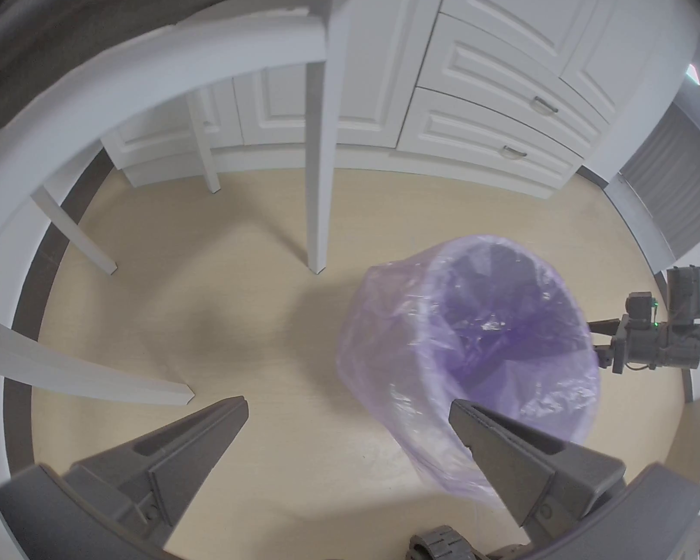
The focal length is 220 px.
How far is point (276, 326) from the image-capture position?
0.375 metres

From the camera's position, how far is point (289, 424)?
0.299 meters

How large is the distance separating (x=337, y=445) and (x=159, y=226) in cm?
62.1

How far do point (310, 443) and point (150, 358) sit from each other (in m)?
0.323

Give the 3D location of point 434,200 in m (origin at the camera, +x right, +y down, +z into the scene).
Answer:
(0.244, -0.232, 0.613)

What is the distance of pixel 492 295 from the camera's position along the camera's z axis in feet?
0.830

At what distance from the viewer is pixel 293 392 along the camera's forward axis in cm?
32.5

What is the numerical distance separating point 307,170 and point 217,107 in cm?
38.7

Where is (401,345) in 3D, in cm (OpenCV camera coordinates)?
(3.8, 4.8, 15.6)

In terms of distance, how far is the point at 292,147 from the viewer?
0.540 metres

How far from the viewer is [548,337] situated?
21.2 cm

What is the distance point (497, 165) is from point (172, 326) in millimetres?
986

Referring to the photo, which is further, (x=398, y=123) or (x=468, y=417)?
(x=398, y=123)

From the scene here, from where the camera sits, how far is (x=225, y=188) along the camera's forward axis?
0.530 m

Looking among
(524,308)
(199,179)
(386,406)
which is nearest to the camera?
(386,406)

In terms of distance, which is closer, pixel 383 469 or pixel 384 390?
pixel 384 390

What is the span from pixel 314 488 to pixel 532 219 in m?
1.011

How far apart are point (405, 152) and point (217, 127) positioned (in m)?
0.500

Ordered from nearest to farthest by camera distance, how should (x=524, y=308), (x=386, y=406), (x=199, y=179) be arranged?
(x=386, y=406) < (x=524, y=308) < (x=199, y=179)

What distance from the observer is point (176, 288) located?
0.378 meters

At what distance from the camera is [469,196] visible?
2.160 feet

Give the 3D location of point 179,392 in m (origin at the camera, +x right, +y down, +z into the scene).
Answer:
(-0.253, 0.164, 0.256)
